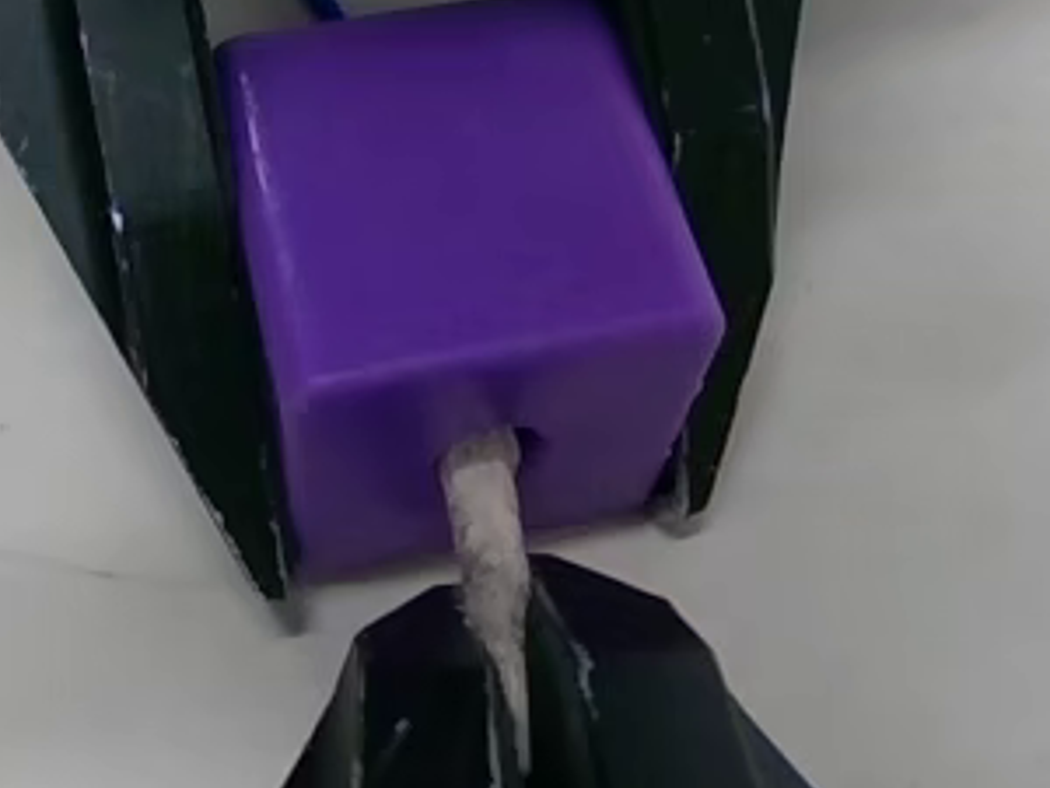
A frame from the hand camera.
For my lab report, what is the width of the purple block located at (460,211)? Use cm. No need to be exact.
Somewhere near 3 cm.
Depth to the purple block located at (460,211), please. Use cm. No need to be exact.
Estimated at 9 cm.
